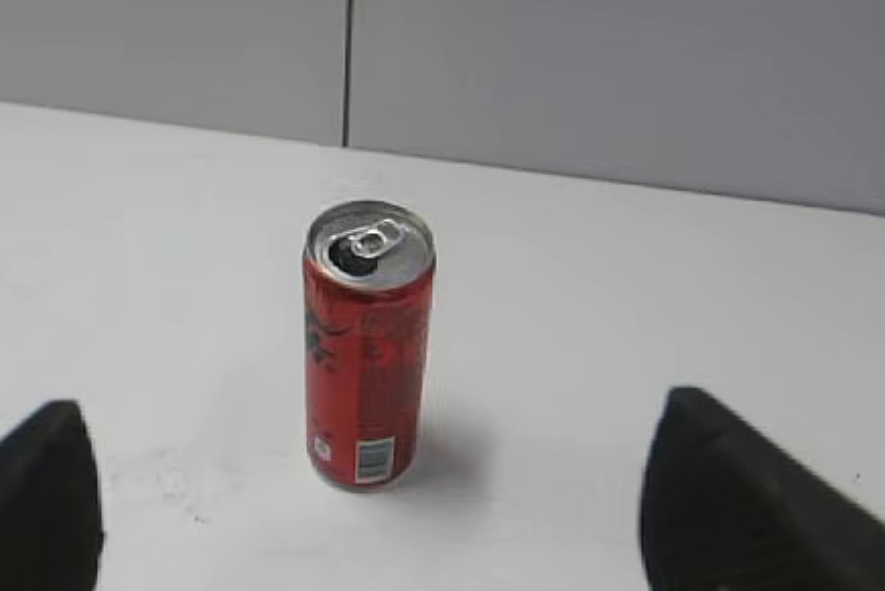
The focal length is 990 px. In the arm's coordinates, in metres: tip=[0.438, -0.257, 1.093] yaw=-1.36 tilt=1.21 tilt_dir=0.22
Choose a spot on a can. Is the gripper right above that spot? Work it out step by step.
Can: at (368, 256)
Spot straight below the gripper: below the picture
Offset right in the picture ≈ -0.002 m
Offset up in the picture ≈ 0.217 m
Picture right, in the arm's axes = (cos(yaw), sin(yaw)) = (cos(-1.36), sin(-1.36)) = (0.209, -0.978)
Picture up, in the arm's axes = (-sin(yaw), cos(yaw)) = (0.978, 0.209)
Move = offset right × picture right + offset up × picture up = -0.002 × (0.209, -0.978) + 0.217 × (0.978, 0.209) = (0.212, 0.047) m
Goal = tip + move = (0.438, -0.257) + (0.212, 0.047) = (0.650, -0.210) m
Length of the move = √(0.212² + 0.047²) = 0.217 m
Lined up (within 0.02 m)? 0.217 ≥ 0.02, so no
